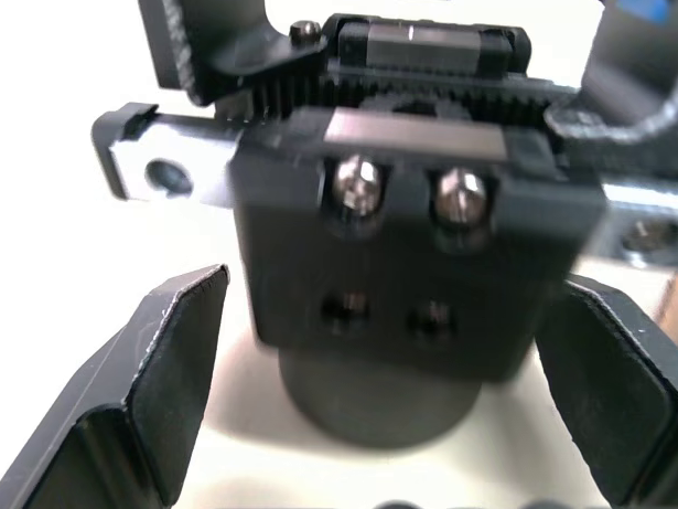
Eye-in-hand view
camera to the point at <373, 72> distance pls
Report lengths in cm. A rough figure will do. Return JSON.
Answer:
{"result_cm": 7}
distance camera the point at <39, 316>
Report lengths in cm. A rough figure will do. Return JSON.
Answer:
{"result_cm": 11}
Taking 10 cm as the threshold, is the point at <631, 388> beyond it from the camera? Return JSON.
Answer:
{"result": false}
Please tell me the depth of the point at <633, 432> as seen from the camera. Report lengths in cm. A rough figure will do. Return JSON.
Answer:
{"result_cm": 6}
